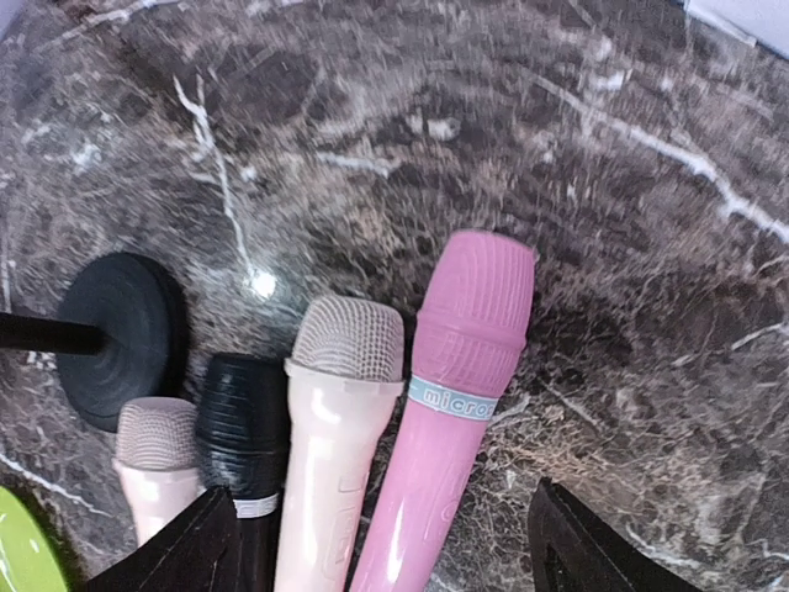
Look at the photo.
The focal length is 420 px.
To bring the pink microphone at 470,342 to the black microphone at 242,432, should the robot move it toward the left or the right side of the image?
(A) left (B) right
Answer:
A
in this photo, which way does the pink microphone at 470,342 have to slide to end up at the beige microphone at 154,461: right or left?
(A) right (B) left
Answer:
B
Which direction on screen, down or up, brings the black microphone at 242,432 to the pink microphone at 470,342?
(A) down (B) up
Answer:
B
